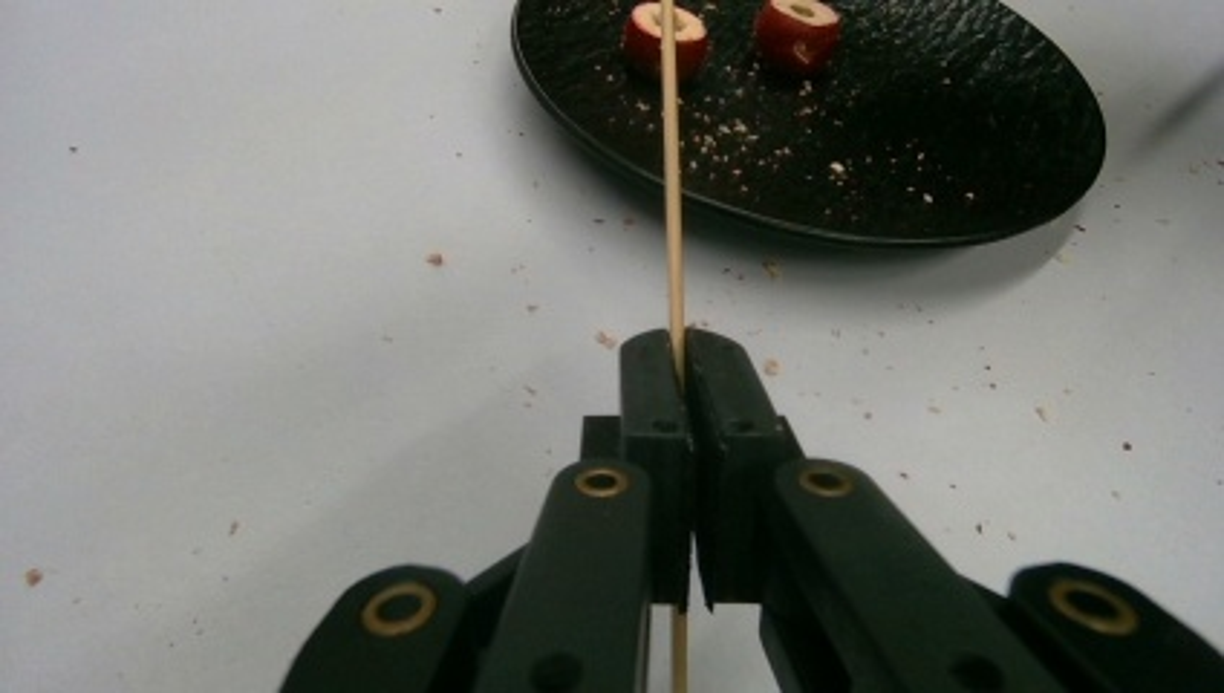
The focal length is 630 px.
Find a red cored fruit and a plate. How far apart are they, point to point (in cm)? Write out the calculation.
Red cored fruit: pixel (798, 36), depth ≈ 22.3 cm
Plate: pixel (928, 148), depth ≈ 21.3 cm
Offset in the image plane ≈ 6.0 cm
Depth offset = 22.3 − 21.3 = 1.0 cm
Distance = √(offset in the image plane² + depth offset²) = √(6.0² + 1.0²) = 6.1 cm
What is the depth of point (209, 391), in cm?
14.7
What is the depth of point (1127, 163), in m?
0.24
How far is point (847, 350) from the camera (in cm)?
17.0
